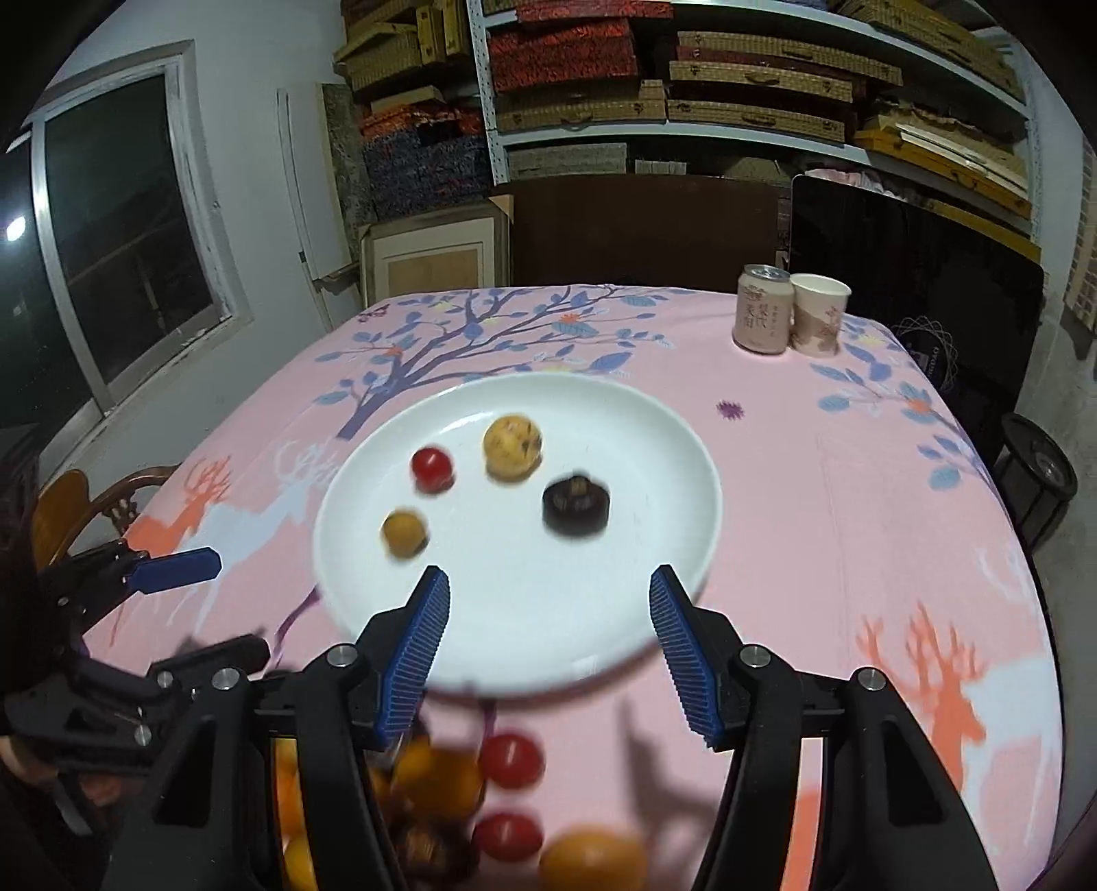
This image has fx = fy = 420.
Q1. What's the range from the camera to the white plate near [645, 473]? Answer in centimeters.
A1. That's 28.4 cm.

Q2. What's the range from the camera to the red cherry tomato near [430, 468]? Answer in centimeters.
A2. That's 28.0 cm.

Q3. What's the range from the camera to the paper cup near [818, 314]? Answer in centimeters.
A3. That's 36.7 cm.

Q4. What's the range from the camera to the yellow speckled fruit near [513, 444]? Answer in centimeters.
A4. That's 27.7 cm.

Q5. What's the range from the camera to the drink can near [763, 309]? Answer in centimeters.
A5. That's 38.2 cm.

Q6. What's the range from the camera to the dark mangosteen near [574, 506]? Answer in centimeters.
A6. That's 24.3 cm.

